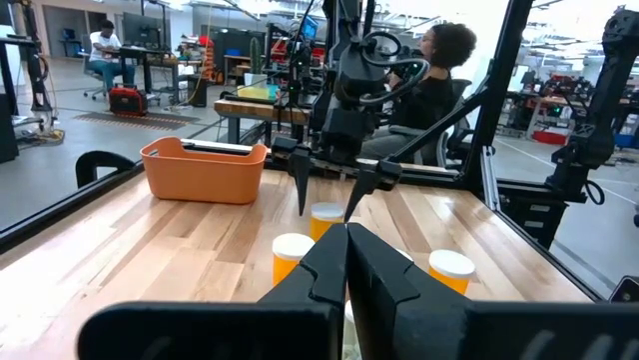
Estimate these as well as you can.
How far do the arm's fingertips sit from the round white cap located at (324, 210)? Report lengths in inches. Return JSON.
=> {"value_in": 13.0}
